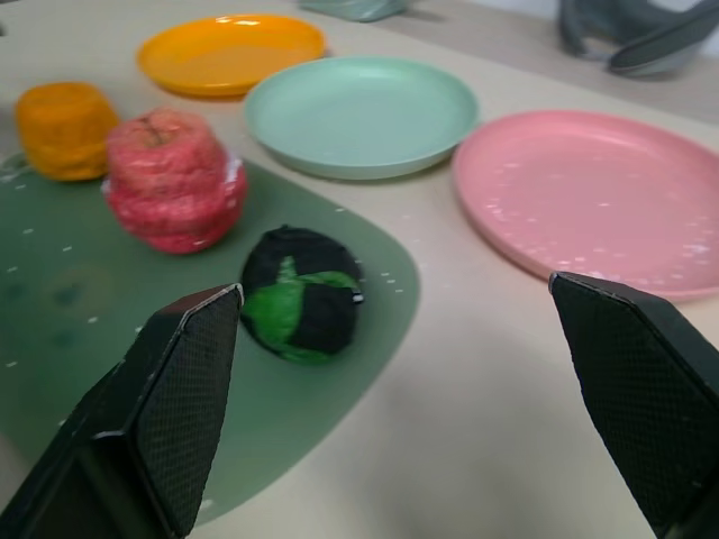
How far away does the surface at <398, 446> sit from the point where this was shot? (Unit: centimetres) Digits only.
18.8
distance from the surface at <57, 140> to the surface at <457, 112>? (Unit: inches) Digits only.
11.6
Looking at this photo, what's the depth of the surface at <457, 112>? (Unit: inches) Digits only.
14.5
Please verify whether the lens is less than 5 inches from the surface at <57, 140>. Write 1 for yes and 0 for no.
0
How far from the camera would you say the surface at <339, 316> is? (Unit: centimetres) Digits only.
19.6
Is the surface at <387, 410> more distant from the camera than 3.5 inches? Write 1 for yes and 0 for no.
1
